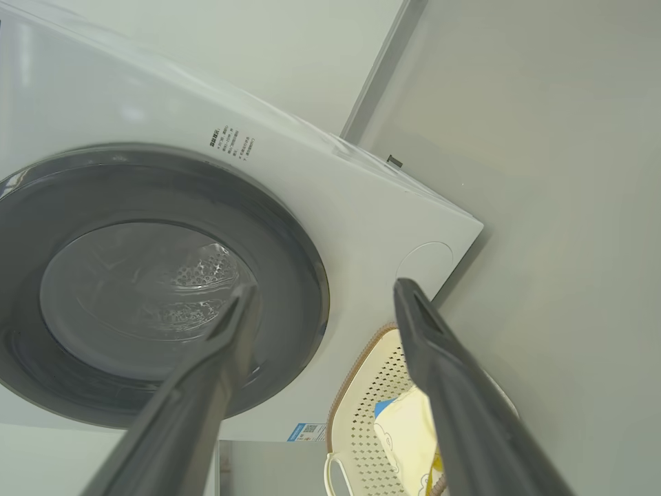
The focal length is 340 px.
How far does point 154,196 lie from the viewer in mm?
375

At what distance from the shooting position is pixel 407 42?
1034mm

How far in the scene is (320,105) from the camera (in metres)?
0.99

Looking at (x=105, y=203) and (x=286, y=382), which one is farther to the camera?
(x=286, y=382)

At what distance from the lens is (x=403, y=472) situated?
464mm

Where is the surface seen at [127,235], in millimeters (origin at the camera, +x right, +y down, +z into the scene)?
(-263, -16, 440)

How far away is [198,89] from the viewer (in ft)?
1.19

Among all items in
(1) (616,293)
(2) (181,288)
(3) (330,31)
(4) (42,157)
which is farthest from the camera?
(3) (330,31)

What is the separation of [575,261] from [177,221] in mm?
521

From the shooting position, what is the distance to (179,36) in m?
0.82

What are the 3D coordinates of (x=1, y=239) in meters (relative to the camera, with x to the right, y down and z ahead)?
(-0.361, -0.009, 0.362)

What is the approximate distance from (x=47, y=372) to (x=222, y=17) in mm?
838

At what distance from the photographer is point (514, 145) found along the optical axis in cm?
60.0

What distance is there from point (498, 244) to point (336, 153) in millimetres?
319

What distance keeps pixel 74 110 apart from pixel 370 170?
342 mm

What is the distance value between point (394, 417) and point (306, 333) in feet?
0.58

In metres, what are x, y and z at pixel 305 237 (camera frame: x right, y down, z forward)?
(-0.032, -0.013, 0.436)

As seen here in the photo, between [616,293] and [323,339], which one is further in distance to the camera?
[323,339]

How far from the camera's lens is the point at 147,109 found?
0.35 metres

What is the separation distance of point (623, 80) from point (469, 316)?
1.340 ft

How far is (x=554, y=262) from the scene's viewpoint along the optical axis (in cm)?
48.3

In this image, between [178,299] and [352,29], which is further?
[352,29]

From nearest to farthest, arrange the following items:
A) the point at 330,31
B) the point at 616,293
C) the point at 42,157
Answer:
the point at 42,157, the point at 616,293, the point at 330,31
